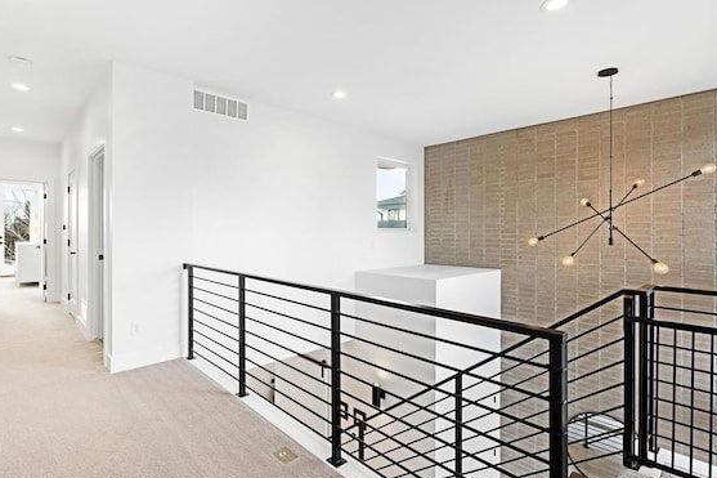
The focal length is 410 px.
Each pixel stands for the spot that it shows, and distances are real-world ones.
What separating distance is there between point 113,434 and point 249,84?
3.12 meters

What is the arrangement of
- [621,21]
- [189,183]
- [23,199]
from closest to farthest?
[621,21] < [189,183] < [23,199]

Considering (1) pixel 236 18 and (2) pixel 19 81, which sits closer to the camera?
(1) pixel 236 18

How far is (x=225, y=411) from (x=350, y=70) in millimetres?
2932

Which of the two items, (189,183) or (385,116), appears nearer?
(189,183)

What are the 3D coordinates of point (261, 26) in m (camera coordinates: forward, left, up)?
(2.81, 0.68, 1.49)

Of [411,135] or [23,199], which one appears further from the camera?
[23,199]

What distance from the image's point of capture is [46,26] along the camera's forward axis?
2.77m

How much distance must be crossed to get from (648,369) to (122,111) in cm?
426

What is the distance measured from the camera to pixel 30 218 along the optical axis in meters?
9.50

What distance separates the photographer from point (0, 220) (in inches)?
361

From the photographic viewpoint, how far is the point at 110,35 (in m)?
2.90

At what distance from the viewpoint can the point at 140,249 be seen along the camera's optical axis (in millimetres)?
3505

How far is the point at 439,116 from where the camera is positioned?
510 centimetres

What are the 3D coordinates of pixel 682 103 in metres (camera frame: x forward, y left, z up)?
(4.39, -3.49, 1.46)

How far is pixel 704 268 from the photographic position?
4.30m

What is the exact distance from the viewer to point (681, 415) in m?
4.43

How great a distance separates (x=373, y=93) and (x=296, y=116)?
115cm

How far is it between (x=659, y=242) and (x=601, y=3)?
315 centimetres

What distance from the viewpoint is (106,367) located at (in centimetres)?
349

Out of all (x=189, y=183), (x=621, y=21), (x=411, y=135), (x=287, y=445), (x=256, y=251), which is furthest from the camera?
(x=411, y=135)

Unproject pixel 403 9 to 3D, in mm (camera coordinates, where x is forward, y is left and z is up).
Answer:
(2614, -291, 1489)

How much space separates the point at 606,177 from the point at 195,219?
4764 millimetres
